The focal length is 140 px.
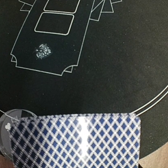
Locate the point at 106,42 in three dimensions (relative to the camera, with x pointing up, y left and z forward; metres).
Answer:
(0.048, -0.026, 0.152)

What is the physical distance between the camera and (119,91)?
5.49 inches

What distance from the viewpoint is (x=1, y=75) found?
0.146 meters

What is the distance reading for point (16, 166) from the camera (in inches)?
2.12

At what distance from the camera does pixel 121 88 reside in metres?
0.140

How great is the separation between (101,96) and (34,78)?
75 millimetres

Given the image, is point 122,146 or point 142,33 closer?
point 122,146

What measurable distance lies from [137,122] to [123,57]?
98 mm

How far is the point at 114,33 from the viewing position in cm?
15.4

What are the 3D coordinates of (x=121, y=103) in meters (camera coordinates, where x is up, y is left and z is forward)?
(-0.020, -0.039, 0.136)

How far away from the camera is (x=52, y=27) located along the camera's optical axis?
0.158m

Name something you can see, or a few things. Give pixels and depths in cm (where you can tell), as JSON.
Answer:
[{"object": "clear round disc", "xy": [4, 131]}, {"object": "blue diamond-backed held card", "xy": [76, 150], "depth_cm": 5.6}]

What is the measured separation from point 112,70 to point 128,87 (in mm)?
25

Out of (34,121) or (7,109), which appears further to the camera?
(7,109)

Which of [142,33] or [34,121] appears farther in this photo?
[142,33]

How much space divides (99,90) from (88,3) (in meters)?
0.120

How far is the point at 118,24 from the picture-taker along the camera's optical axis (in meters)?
0.157

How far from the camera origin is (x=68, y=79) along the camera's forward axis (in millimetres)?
143
